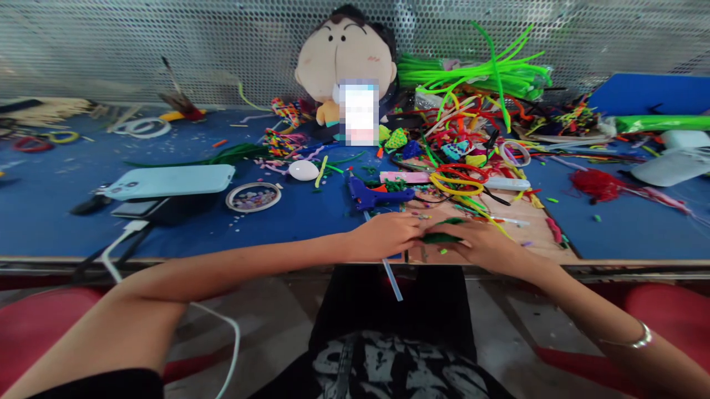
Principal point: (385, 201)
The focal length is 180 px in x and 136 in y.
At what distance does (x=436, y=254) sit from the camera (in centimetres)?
27.1

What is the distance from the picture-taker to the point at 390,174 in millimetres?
370

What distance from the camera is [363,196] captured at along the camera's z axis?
31.7cm

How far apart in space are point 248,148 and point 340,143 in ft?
0.713

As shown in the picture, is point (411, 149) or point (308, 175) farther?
point (411, 149)

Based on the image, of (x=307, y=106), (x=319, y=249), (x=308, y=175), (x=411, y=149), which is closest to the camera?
(x=319, y=249)

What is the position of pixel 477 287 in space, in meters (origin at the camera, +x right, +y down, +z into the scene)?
(0.555, 0.689, 1.070)

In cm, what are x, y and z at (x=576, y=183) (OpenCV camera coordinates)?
(41.9, -5.4, 39.0)

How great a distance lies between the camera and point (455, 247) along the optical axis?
0.795 feet

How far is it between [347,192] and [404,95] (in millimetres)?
427

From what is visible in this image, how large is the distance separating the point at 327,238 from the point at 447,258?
0.589ft

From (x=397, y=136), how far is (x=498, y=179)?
0.254m

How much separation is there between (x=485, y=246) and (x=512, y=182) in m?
0.242

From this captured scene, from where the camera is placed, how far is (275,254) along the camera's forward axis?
0.682 feet

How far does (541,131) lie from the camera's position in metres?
0.499

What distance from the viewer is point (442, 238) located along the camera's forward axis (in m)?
0.249

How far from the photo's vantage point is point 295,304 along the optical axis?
957mm

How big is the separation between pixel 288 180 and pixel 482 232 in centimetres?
36.8

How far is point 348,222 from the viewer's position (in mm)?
302

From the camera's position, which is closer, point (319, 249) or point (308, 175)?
point (319, 249)

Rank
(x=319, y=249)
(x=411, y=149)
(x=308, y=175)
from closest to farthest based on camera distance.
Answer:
(x=319, y=249) → (x=308, y=175) → (x=411, y=149)

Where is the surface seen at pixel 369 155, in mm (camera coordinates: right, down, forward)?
(-40, -146, 426)
